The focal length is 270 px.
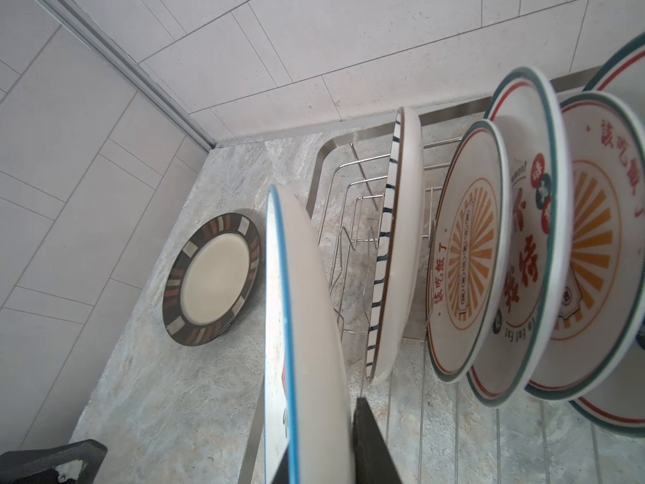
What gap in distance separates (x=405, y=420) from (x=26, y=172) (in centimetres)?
70.8

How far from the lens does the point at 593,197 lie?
6.02 inches

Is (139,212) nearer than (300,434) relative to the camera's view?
No

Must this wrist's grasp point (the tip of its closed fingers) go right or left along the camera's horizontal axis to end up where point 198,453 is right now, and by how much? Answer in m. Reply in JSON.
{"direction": "left", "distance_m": 0.169}

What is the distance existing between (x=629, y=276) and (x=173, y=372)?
536mm

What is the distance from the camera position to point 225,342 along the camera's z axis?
0.415m

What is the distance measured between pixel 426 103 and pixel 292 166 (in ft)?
0.815

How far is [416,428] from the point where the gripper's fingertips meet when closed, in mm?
220

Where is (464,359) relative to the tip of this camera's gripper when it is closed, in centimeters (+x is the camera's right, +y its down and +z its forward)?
(8.7, 1.2, 7.0)

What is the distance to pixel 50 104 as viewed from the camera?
1.705ft

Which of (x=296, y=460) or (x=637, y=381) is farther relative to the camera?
(x=637, y=381)

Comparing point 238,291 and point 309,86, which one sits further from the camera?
point 309,86

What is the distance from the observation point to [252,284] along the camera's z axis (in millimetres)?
401

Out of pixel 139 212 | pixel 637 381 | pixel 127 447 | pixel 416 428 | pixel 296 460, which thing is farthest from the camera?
pixel 139 212

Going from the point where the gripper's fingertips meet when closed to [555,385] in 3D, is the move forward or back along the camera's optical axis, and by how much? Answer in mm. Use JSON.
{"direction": "forward", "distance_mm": 56}

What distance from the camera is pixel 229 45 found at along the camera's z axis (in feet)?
1.598

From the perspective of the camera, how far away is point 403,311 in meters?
0.142

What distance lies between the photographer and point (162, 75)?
60.3 cm

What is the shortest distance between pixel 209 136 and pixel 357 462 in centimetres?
80.6

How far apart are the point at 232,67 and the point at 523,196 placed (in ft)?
1.753

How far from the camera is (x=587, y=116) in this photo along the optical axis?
0.154 m

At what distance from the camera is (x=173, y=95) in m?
0.650

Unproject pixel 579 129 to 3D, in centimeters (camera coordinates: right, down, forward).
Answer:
(15.4, -6.2, 16.3)

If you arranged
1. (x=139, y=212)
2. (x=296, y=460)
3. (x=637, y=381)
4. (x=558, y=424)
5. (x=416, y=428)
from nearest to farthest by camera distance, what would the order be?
(x=296, y=460)
(x=637, y=381)
(x=558, y=424)
(x=416, y=428)
(x=139, y=212)

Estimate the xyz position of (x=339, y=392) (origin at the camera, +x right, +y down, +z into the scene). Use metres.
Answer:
(0.004, 0.037, 0.068)

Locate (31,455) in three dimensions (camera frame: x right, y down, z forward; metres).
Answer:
(-0.199, 0.136, 0.179)

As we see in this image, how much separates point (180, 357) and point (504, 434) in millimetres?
458
